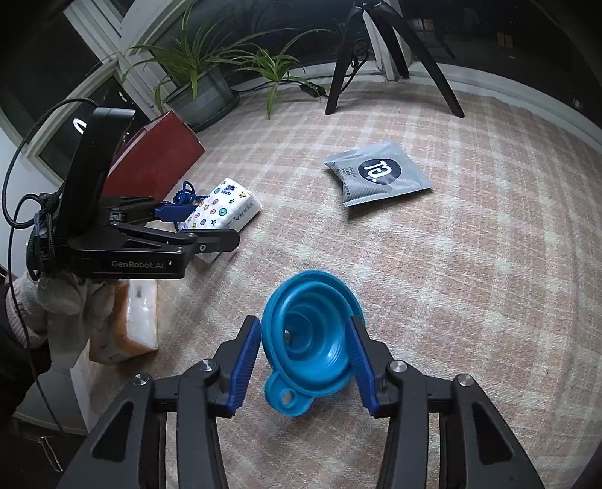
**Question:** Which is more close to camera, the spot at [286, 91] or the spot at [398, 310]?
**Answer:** The spot at [398, 310].

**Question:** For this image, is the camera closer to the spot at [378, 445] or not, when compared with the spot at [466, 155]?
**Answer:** Yes.

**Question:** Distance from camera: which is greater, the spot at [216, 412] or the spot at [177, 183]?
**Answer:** The spot at [177, 183].

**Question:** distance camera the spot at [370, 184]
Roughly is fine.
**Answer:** 17 cm.

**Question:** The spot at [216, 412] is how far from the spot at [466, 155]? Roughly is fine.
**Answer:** 26 cm.

